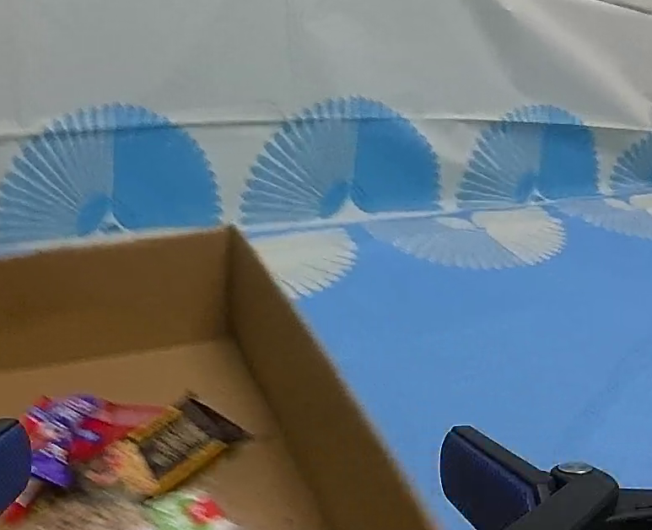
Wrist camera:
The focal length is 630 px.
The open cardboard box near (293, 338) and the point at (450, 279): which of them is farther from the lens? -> The point at (450, 279).
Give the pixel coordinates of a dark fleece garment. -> Not visible.
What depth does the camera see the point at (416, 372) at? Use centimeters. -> 53.3 cm.
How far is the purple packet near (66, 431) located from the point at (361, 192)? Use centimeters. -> 52.4 cm.
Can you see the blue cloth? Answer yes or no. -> Yes.
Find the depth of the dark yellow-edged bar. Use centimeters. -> 37.5 cm.
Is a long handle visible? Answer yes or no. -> No.
